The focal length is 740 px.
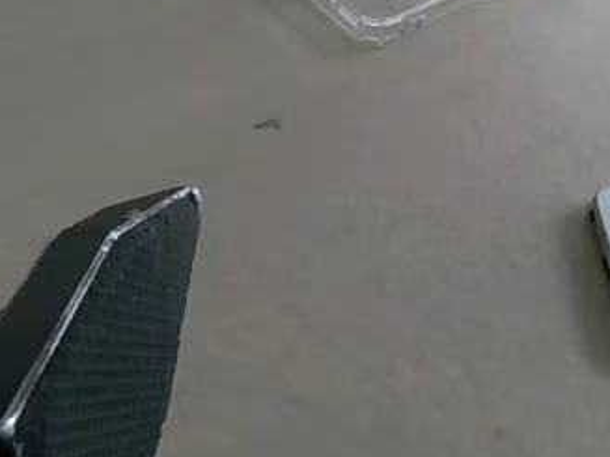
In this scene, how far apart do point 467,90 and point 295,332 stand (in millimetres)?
112

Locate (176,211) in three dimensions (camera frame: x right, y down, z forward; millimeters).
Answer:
(-16, -2, 96)

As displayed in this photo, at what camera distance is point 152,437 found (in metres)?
0.088

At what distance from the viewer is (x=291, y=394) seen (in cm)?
19.0

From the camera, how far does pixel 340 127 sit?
245 millimetres

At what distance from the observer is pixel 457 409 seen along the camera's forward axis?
18.7 cm

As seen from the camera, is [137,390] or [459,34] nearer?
[137,390]

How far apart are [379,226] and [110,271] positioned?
0.150m

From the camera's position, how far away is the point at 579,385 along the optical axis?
19.0cm

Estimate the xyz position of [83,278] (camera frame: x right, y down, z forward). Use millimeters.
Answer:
(-21, 5, 73)

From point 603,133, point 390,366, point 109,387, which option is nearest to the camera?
point 109,387

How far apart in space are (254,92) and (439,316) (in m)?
0.104

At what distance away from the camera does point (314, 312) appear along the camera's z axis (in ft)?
0.668

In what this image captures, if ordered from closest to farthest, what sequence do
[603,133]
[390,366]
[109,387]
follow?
1. [109,387]
2. [390,366]
3. [603,133]

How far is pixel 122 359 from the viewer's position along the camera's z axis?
7.9cm

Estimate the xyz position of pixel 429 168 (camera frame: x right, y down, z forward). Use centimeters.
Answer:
(4.0, -1.9, 23.4)

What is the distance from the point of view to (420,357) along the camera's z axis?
0.195 m

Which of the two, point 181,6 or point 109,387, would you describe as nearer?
point 109,387

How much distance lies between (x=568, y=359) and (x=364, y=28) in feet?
0.478

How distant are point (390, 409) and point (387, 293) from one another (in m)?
0.033

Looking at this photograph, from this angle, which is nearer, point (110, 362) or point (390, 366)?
point (110, 362)

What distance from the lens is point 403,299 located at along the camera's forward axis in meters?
0.206
